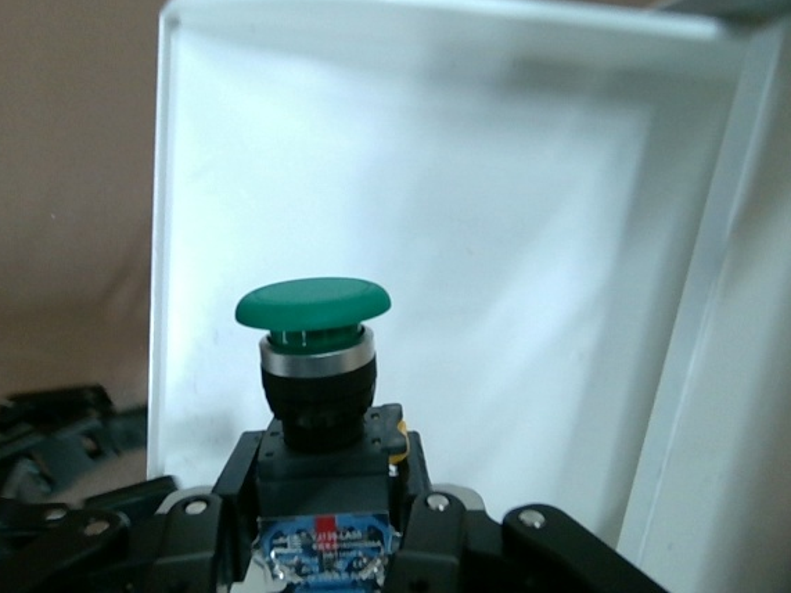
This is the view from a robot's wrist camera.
Longest side of the green cap — how long, in inches? Digits only.
Answer: 1.4
